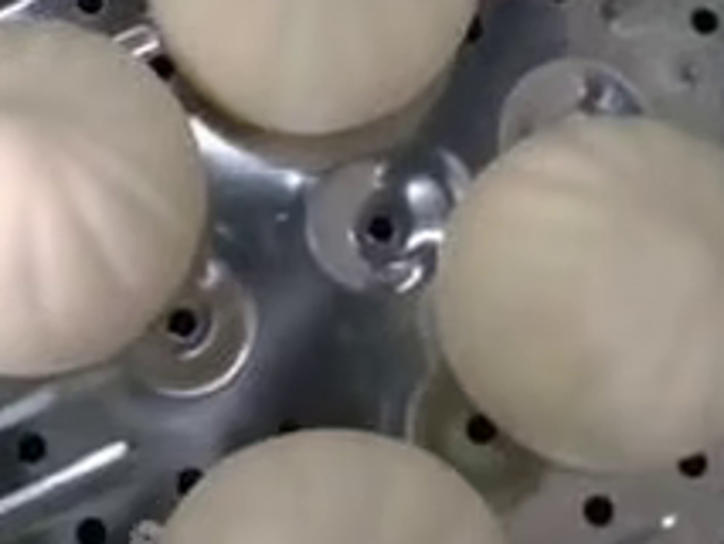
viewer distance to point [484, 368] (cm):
23.6
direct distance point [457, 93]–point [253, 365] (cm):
8.2
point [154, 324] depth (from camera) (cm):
25.5
